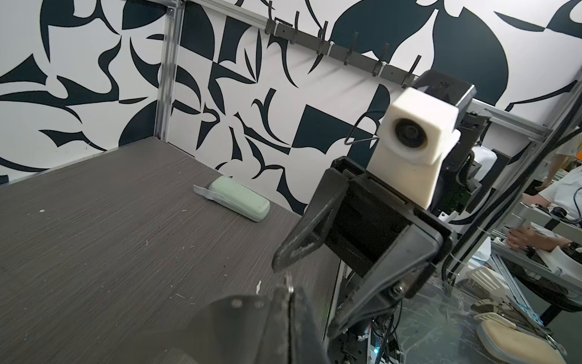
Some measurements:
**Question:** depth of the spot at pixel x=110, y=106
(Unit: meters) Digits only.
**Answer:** 0.709

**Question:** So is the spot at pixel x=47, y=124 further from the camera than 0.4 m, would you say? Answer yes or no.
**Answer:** yes

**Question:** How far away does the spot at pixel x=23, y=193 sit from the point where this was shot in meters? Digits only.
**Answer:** 0.535

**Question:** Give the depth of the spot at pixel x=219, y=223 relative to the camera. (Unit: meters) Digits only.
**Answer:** 0.656

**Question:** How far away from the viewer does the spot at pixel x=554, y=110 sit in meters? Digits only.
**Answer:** 0.559

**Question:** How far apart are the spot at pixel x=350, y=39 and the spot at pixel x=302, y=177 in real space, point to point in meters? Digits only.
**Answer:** 0.397

